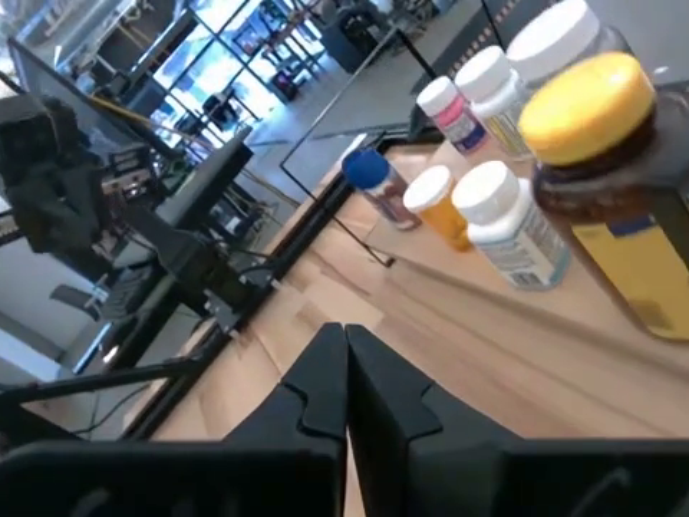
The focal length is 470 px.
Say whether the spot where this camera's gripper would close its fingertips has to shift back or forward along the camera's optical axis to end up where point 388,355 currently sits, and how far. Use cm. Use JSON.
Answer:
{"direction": "back", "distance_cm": 2.2}

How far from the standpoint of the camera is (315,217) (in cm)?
81.9

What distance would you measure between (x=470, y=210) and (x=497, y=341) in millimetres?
137

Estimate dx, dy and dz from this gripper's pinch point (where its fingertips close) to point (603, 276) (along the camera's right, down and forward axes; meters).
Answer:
(0.121, -0.011, 0.121)

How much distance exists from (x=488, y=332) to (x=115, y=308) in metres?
1.139

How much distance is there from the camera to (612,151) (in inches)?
7.38

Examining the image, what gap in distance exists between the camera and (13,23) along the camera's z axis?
373.8cm

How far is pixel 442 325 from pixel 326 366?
0.375m

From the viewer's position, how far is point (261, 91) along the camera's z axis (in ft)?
15.751

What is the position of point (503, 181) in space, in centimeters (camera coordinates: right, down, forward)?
(9.5, -4.6, 29.0)

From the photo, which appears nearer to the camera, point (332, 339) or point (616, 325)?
point (332, 339)

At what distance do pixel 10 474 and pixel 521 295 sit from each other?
342 mm

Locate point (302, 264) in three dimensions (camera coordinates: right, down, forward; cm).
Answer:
(-7.1, 1.1, 76.9)

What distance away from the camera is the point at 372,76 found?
4.067 m

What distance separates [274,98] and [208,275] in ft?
14.736

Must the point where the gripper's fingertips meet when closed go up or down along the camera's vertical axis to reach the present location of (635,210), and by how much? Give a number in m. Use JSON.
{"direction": "up", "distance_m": 0.038}

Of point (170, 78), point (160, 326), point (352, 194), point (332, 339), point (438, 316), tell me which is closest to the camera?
point (332, 339)

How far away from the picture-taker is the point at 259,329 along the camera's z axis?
723mm

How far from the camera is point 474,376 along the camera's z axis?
0.379 m

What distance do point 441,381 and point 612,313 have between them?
15.5 cm

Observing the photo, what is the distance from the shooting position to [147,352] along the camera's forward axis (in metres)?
1.081

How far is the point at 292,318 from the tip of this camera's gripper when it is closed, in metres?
0.568

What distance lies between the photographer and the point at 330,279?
0.662 m

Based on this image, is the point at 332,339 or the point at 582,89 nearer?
the point at 332,339

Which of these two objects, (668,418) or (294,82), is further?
(294,82)

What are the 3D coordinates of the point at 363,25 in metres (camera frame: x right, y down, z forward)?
(0.182, -2.289, 4.607)

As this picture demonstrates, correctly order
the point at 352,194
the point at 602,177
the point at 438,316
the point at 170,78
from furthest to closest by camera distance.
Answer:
the point at 170,78, the point at 352,194, the point at 438,316, the point at 602,177
